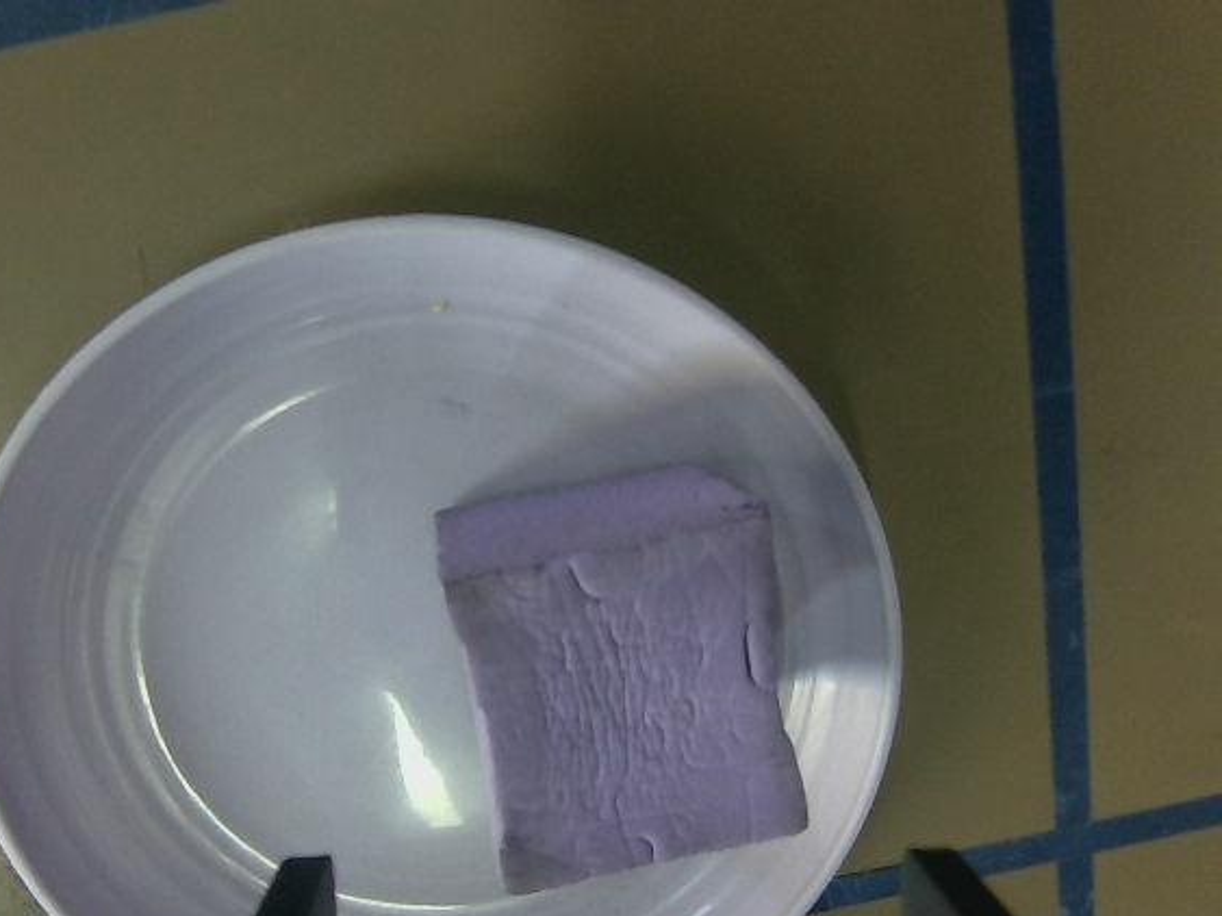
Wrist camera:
how wide the purple block at (x=628, y=673) is in centimetres? Roughly is fine. Format: JSON
Answer:
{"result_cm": 5}
Range to the purple block at (x=628, y=673) in centimetres? Roughly is fine. Format: JSON
Answer:
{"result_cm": 17}
